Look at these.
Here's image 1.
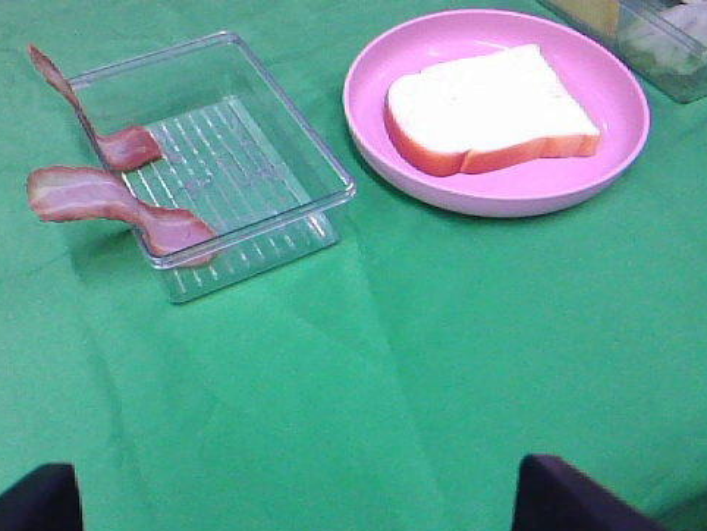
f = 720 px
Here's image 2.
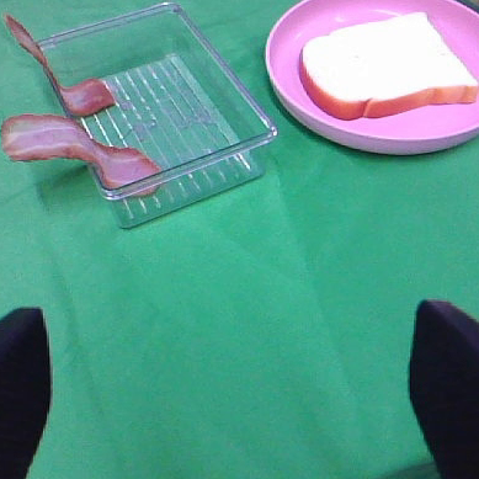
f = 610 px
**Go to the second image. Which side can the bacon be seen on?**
left

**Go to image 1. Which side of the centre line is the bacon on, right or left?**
left

